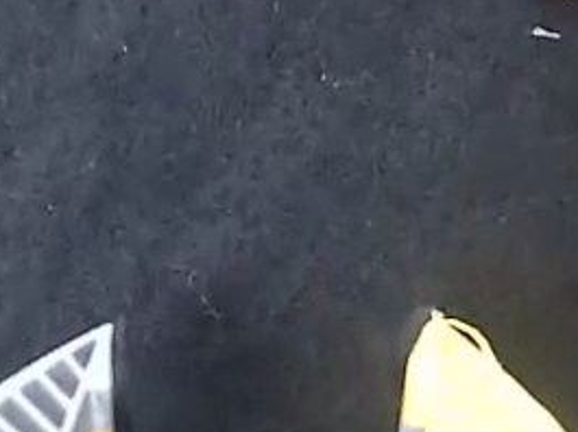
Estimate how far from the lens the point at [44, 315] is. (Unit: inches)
5.4 inches
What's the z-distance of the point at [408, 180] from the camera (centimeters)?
14.6 centimeters
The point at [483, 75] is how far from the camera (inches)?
5.8 inches
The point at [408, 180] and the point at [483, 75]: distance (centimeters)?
1.8 centimeters
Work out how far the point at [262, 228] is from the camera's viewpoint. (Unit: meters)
0.143 meters
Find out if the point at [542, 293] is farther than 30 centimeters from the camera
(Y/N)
N
